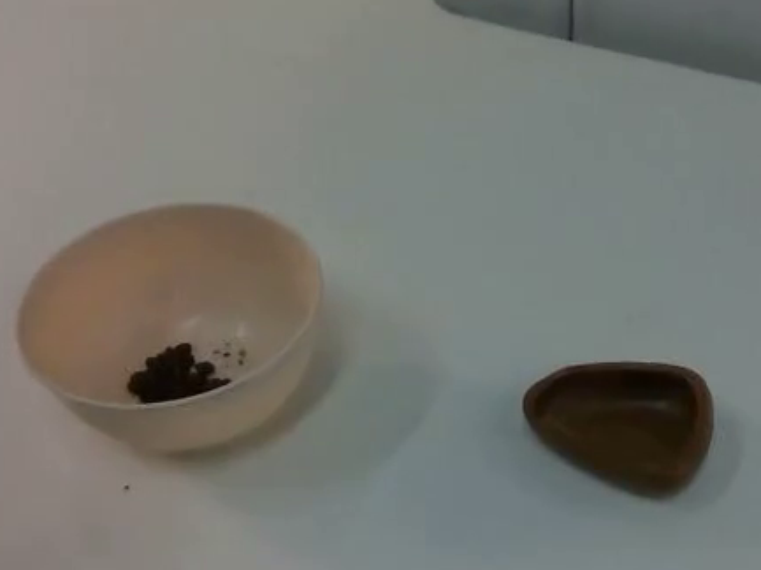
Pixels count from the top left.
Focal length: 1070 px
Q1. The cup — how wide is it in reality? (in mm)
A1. about 88 millimeters

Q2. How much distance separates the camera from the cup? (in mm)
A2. about 541 millimeters

